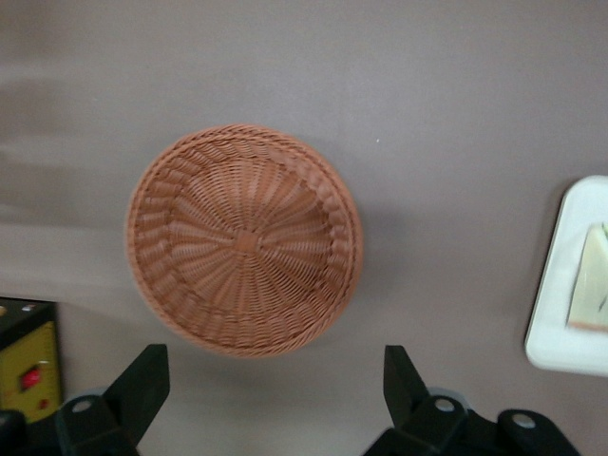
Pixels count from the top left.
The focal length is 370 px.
[INFO] the spot at pixel (151,440) depth value: 584 mm
[INFO] the spot at pixel (347,116) vs the spot at pixel (358,346) closest: the spot at pixel (347,116)
[INFO] depth reading for the spot at pixel (486,303): 505 mm
[INFO] the spot at pixel (131,104) observed depth: 469 mm
